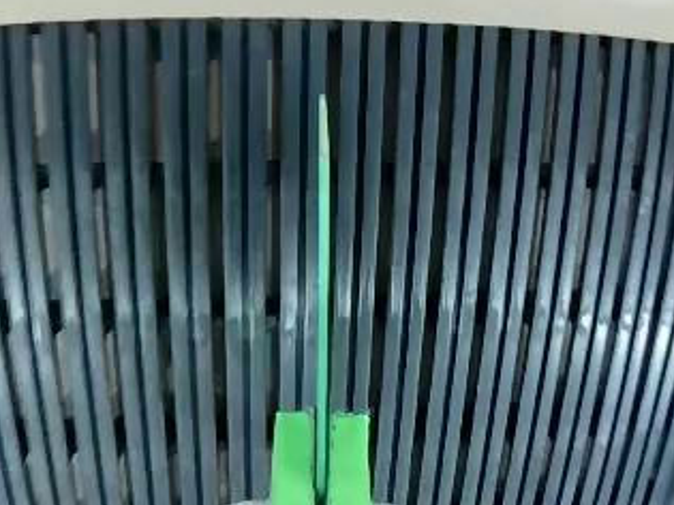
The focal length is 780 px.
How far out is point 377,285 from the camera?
0.224m

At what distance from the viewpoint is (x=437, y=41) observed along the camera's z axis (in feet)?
0.655

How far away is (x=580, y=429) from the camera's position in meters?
0.248

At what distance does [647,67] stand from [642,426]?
0.125 meters

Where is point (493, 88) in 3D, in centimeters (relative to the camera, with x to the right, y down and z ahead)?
(4.3, -4.5, 20.6)

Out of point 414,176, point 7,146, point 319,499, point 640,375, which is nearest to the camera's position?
point 319,499

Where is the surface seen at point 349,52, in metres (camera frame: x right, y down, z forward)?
(0.004, -0.053, 0.197)

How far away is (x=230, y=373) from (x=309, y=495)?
0.338ft

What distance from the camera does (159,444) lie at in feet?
0.748

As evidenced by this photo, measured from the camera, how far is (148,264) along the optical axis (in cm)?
20.8

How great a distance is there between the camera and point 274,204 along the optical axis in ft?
0.693

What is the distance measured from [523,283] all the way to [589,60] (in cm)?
6.9

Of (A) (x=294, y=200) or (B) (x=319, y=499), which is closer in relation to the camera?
(B) (x=319, y=499)

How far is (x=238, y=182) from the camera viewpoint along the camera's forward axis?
0.205m

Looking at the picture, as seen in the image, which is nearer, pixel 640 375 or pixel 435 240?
pixel 435 240

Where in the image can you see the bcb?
[326,274]

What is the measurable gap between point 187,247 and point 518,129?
0.099 m

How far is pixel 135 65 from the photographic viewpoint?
0.190 metres
